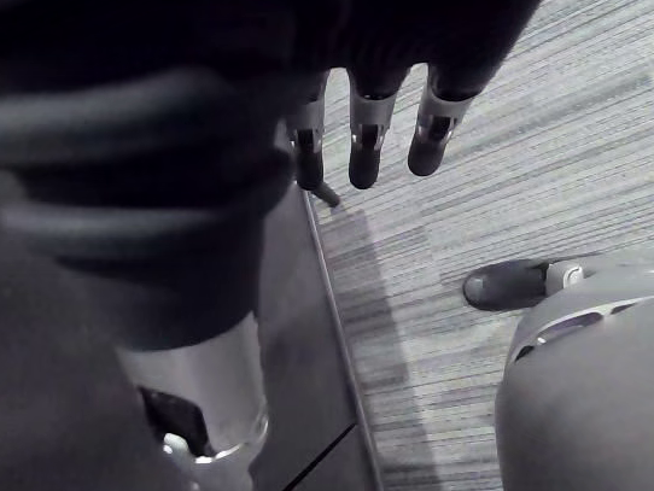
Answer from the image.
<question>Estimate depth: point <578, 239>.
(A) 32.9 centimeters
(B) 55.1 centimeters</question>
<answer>B</answer>
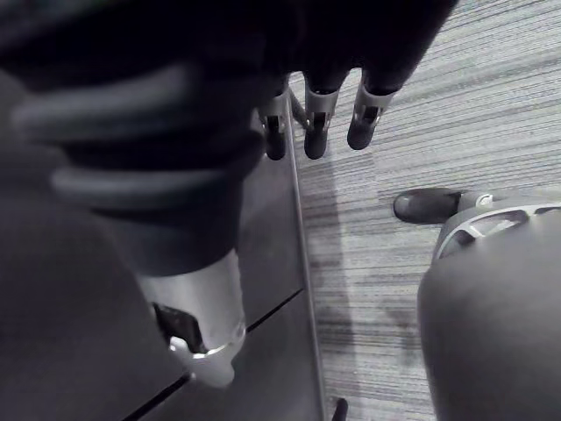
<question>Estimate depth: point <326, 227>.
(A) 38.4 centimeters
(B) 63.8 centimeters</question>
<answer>B</answer>
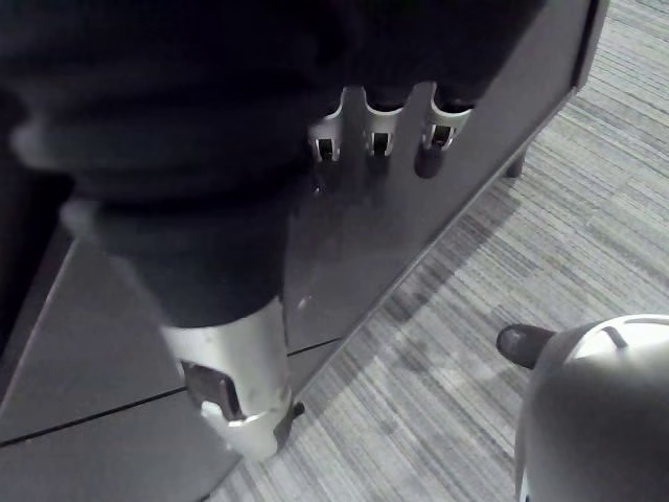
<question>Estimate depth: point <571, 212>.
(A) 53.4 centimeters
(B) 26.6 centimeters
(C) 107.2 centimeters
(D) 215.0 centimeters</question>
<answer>A</answer>
